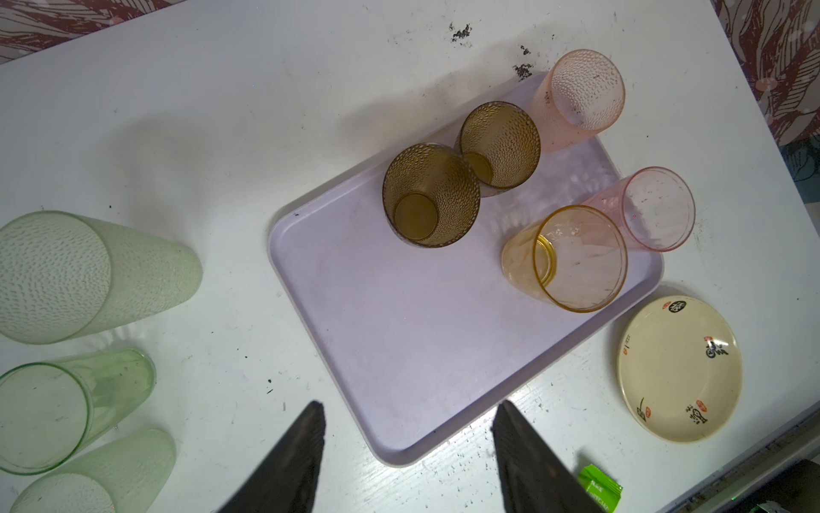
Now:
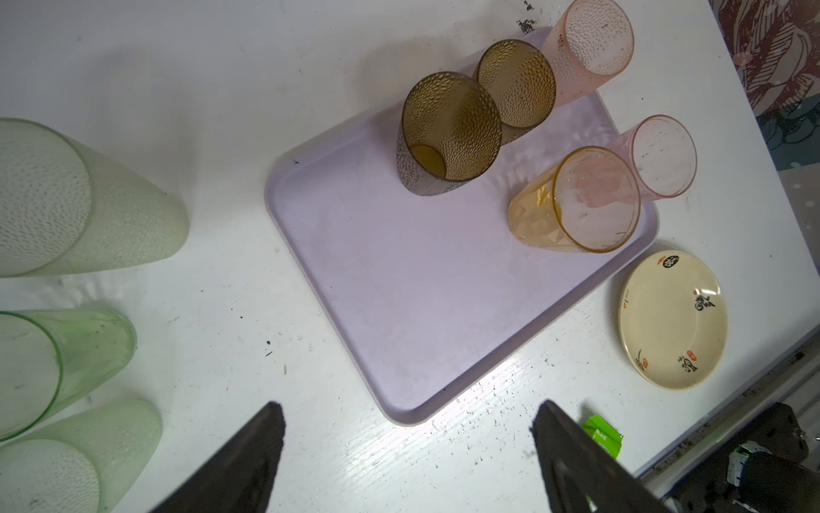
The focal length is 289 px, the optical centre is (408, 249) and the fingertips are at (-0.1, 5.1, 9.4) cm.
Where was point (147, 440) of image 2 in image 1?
[160, 470]
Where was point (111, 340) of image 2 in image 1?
[133, 381]
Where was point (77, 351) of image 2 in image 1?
[102, 395]
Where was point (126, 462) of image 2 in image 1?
[140, 493]
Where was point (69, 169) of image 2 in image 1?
[92, 252]
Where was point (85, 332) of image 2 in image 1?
[110, 376]
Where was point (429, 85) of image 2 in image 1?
[408, 155]
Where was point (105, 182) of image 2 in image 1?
[122, 259]
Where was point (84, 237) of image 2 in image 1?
[105, 308]
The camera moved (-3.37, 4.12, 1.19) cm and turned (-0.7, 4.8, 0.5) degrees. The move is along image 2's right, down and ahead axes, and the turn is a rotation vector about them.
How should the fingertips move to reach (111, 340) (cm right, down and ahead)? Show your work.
In image 1: (133, 381)
Lens distortion: small, but non-square pixels can throw off triangulation
Depth: about 22.1 cm
Right of the camera: about -22.8 cm
Down from the camera: about 6.6 cm
From the fingertips = (right, down, depth) - fingertips = (-22.8, 6.6, 22.1) - (-0.1, 5.1, 9.4) = (-22.7, 1.5, 12.7) cm
If I closed now, would that point be between the fingertips? no
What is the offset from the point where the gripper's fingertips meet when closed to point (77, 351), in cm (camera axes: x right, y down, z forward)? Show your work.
In image 1: (102, 395)
Lens distortion: small, but non-square pixels can throw off triangulation
Depth: about 19.2 cm
Right of the camera: about -22.1 cm
Down from the camera: about 6.4 cm
From the fingertips = (right, down, depth) - fingertips = (-22.1, 6.4, 19.2) - (-0.1, 5.1, 9.4) = (-22.0, 1.3, 9.8) cm
If I closed now, would that point be between the fingertips? no
